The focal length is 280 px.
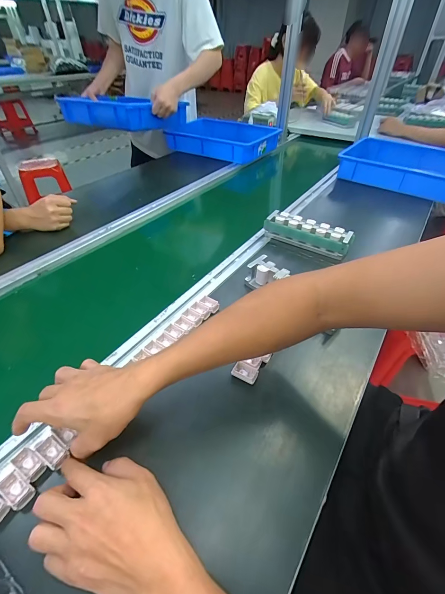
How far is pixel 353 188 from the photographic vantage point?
948 millimetres

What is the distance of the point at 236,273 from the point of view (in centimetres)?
56.5

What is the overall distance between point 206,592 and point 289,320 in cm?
23.6

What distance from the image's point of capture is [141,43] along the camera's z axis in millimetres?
1100

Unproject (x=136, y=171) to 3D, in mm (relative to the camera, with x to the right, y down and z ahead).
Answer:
(-379, -551, 1248)

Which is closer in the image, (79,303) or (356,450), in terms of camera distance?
(356,450)

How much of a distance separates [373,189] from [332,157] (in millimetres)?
779

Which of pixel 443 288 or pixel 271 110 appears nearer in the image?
pixel 443 288

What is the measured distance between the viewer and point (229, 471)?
0.328m

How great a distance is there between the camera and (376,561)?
322 millimetres

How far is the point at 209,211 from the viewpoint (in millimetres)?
1354

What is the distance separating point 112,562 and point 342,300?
1.016ft

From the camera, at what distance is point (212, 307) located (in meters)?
0.500

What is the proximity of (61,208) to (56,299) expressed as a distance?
430 mm

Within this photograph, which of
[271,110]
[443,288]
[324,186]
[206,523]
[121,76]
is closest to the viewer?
[443,288]

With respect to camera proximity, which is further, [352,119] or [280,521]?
[352,119]

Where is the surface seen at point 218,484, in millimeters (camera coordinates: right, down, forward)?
(-4, 209, 317)

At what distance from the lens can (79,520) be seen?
253 millimetres

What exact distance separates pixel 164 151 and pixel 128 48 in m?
0.385

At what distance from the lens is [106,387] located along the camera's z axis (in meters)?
0.294

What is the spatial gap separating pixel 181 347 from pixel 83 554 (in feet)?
0.630

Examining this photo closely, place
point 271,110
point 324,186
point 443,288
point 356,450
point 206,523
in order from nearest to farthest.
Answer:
point 443,288 → point 206,523 → point 356,450 → point 324,186 → point 271,110

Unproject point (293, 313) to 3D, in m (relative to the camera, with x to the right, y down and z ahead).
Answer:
(0.075, 0.018, 0.302)
